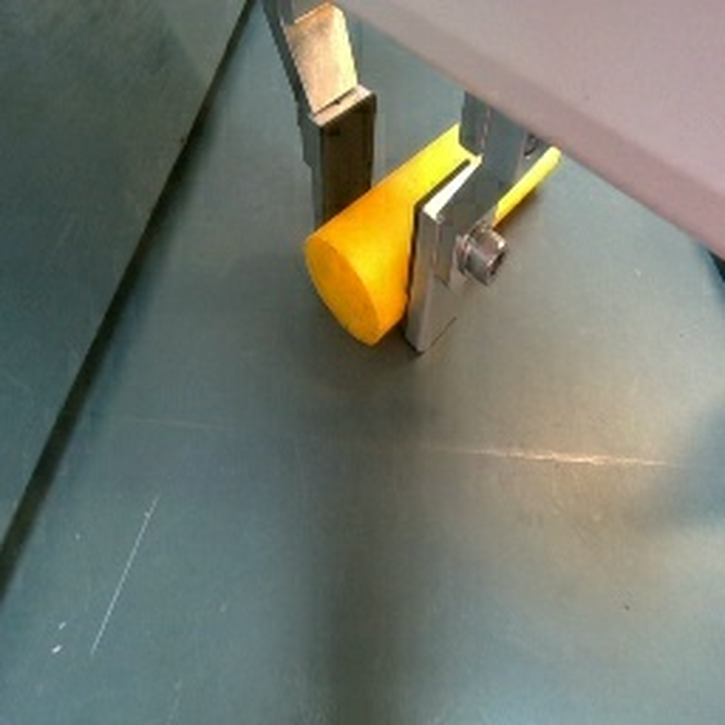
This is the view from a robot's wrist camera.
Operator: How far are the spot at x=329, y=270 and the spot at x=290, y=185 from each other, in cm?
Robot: That's roughly 6.0 cm.
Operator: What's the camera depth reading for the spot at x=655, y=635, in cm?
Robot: That's 10.2 cm.
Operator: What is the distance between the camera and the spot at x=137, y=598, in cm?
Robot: Estimated at 10.4 cm.
